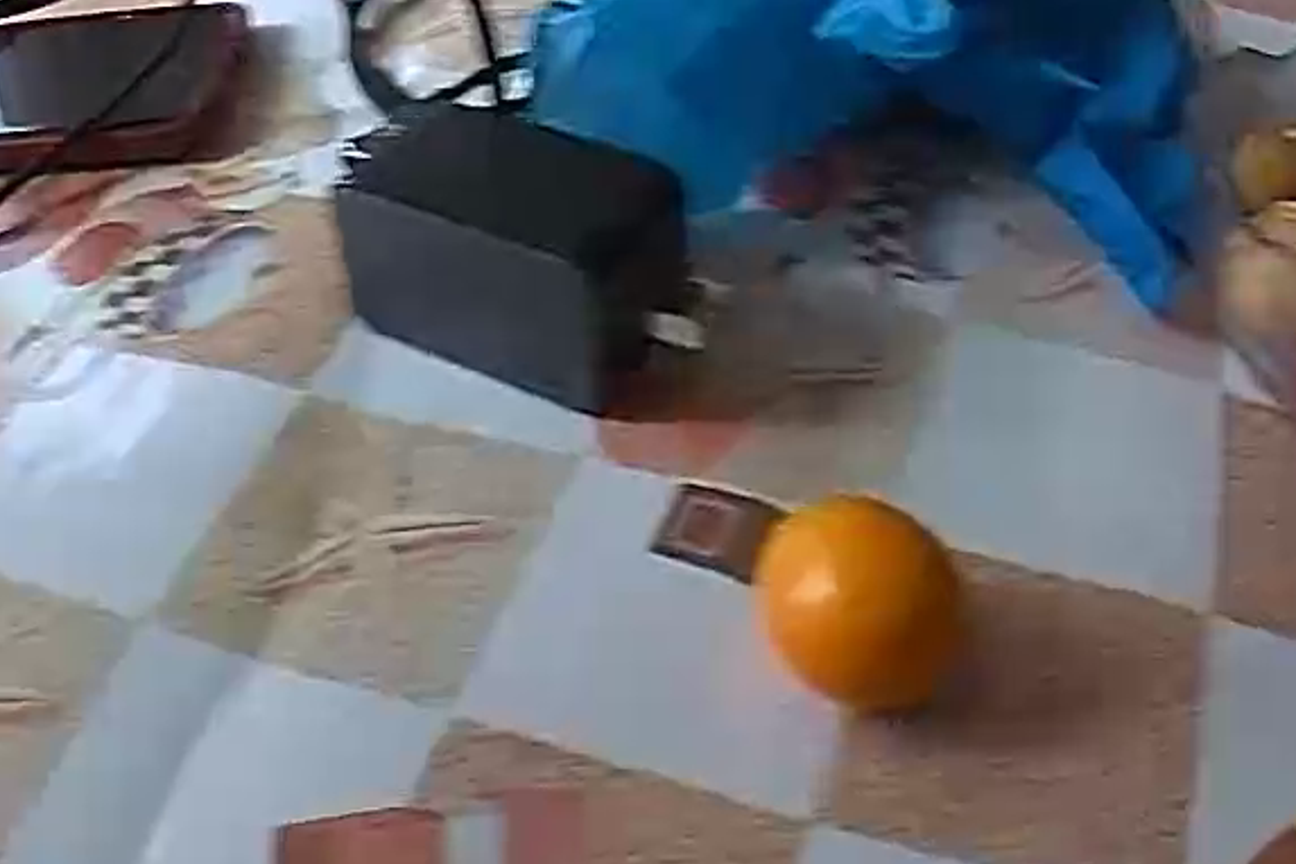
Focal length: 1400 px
If the camera swivels sideways, in which direction, left or right, does the blue bag located at column 896, row 32 get centred before it is lost?
right

An arrow in the image starts at the black charger located at column 516, row 258 and ends at the lone orange located at column 856, row 598. Ignoring vertical movement, which way does it point, left or right?
right

If the black charger located at column 516, row 258 were turned to face toward the lone orange located at column 856, row 598, which way would it face in the image, right or left?
right

